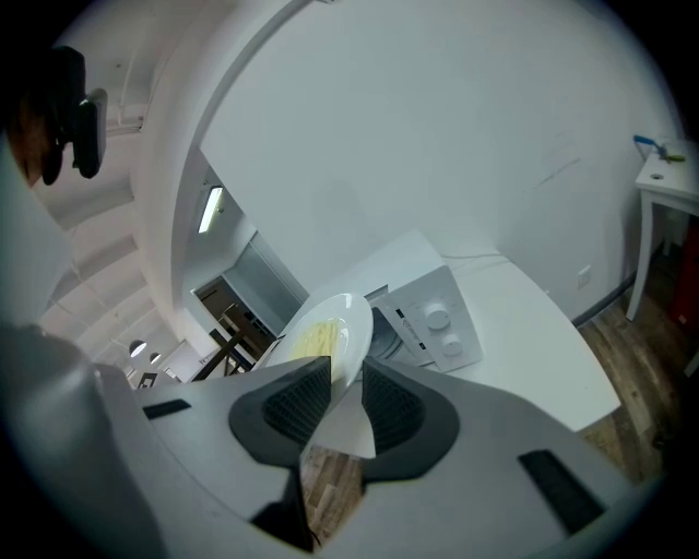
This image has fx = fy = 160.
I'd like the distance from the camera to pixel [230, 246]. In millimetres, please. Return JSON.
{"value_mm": 3500}
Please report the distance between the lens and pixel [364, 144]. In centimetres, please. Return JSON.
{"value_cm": 47.8}
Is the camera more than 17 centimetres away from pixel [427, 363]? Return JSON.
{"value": true}
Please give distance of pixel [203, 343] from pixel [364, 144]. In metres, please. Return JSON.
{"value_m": 4.711}
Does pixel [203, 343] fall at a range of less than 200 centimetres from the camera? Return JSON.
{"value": false}
